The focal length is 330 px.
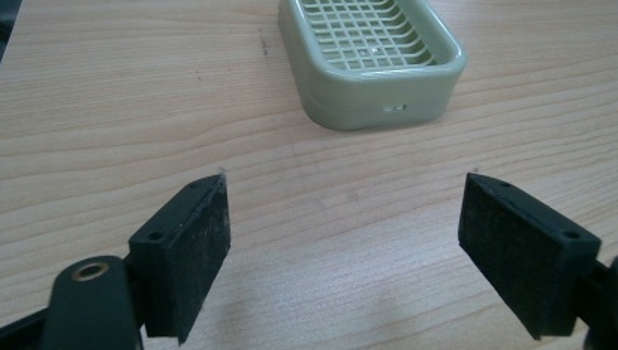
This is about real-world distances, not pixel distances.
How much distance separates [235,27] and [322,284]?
180 mm

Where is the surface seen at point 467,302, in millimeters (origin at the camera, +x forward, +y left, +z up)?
(129, -64, -51)

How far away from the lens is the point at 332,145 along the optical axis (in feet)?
0.55

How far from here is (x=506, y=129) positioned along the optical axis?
186 mm

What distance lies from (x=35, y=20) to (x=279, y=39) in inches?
6.18

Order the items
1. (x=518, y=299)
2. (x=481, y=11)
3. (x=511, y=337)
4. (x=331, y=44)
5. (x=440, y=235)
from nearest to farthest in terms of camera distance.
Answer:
(x=518, y=299) < (x=511, y=337) < (x=440, y=235) < (x=331, y=44) < (x=481, y=11)

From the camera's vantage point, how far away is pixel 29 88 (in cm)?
17.6

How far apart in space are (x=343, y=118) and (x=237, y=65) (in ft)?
0.26

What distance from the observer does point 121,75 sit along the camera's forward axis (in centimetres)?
18.7

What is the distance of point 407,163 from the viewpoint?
166 mm

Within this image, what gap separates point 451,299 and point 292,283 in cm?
6.4

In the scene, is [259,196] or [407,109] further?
[407,109]

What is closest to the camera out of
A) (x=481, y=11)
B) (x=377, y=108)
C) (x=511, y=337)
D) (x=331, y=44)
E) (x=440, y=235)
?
(x=511, y=337)

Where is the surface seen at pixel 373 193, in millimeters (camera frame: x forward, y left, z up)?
(154, -31, -9)

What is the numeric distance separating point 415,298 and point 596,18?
0.987 ft

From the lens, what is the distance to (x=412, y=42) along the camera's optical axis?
0.666 ft

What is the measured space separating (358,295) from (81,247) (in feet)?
0.37

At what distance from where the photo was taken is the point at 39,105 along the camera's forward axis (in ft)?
0.56

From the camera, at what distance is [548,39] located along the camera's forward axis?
0.801 feet

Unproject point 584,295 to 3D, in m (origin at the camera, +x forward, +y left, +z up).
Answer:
(0.063, -0.054, -0.024)

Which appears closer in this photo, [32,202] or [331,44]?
[32,202]

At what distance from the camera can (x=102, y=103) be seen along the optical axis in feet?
0.57

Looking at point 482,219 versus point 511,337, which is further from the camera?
point 511,337
